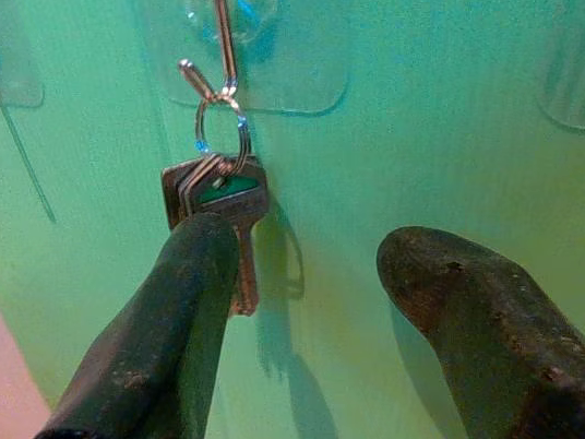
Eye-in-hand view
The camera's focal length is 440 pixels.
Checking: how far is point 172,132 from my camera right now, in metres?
0.121 metres.
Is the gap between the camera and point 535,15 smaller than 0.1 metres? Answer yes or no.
Yes.
